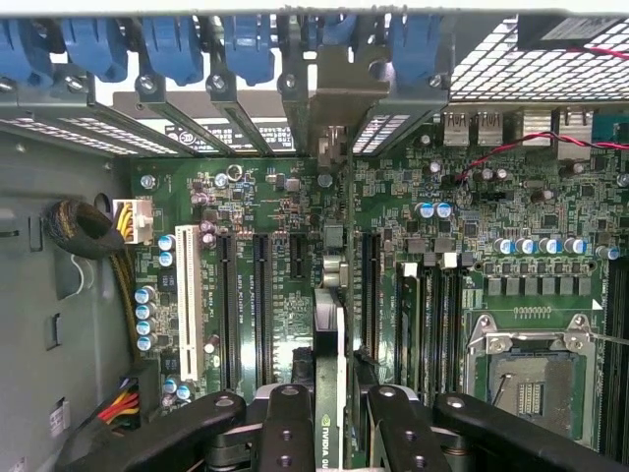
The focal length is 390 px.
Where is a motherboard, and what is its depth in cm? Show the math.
Pixel: (470, 282)
Edges: (136, 257), (607, 298)
Apparent span = √((607 - 136)² + (298 - 257)²) = 473 px
Real span ≈ 27.4 cm
Distance = focal length × real span / apparent span = 390 × 27.4 / 473 = 22.6 cm
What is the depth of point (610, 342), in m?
0.225
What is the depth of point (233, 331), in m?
0.223
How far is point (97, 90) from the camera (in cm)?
11.1
